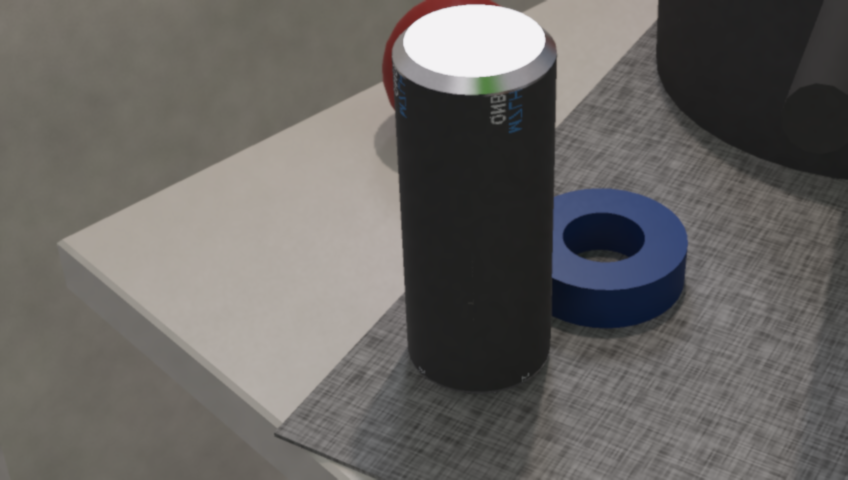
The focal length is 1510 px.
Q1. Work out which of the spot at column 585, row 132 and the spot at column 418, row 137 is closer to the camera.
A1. the spot at column 418, row 137

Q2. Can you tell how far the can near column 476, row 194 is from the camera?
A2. roughly 48.8 centimeters

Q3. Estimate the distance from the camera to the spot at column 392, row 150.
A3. roughly 67.7 centimeters

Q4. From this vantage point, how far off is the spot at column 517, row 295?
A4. roughly 51.8 centimeters

